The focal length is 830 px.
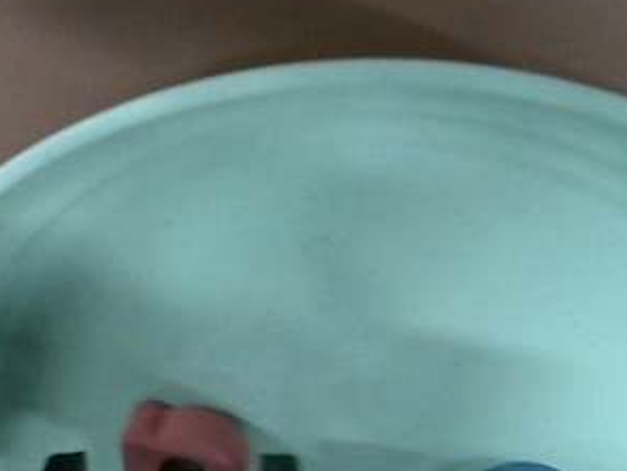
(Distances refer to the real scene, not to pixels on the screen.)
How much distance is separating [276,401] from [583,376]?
0.056 m

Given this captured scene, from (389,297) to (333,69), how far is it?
0.056 metres

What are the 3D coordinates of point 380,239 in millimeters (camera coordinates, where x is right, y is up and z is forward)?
(11, -1, 142)

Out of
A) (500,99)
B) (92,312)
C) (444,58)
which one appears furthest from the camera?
(92,312)

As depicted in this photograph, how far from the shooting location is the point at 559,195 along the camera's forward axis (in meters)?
0.135

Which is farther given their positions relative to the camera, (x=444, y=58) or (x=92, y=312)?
(x=92, y=312)

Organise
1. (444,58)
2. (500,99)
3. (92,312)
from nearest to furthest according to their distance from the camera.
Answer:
(500,99)
(444,58)
(92,312)

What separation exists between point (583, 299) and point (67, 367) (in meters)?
0.095

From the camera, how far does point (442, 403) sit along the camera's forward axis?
6.28 inches

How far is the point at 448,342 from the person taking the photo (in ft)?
0.500

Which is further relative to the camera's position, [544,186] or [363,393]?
[363,393]

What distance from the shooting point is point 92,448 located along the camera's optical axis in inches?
6.58

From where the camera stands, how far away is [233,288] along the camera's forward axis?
14.8 centimetres

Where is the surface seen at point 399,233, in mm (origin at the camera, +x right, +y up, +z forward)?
(14, 1, 141)

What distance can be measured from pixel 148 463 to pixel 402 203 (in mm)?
73

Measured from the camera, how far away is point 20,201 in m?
0.121

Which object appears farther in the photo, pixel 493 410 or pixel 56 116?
pixel 493 410

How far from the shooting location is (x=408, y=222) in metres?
0.139

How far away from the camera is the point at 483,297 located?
14.7cm

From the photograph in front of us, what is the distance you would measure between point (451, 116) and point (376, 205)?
2.1 cm

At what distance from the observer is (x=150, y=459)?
162 millimetres

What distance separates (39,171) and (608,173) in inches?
3.33

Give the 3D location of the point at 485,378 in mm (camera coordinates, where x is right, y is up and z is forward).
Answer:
(31, -26, 156)
